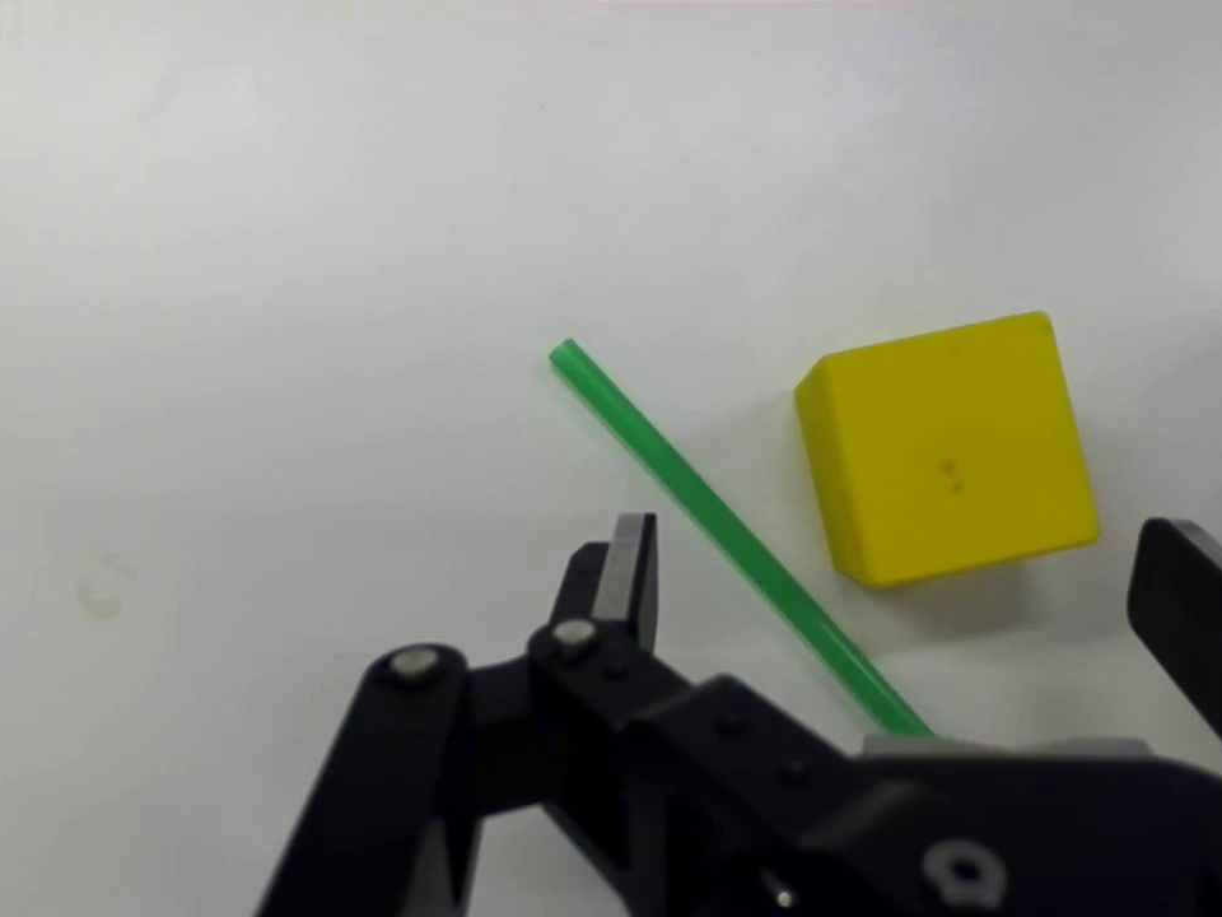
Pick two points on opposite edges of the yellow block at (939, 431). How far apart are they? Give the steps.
Actual span ≈ 5.0 cm
Edges: (919, 336), (970, 570)
Apparent span = sqrt((970 - 919)^2 + (570 - 336)^2) = 239 px
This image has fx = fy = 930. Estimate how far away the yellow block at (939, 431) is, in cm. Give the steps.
Distance from the camera = focal length * actual span / apparent span = 930 * 5.0 / 239 = 19.5 cm
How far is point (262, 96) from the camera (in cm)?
24.5
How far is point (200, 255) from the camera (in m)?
0.243
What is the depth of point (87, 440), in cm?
24.0
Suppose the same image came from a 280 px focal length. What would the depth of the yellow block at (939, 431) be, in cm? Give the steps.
Distance from the camera = focal length * actual span / apparent span = 280 * 5.0 / 239 = 5.9 cm
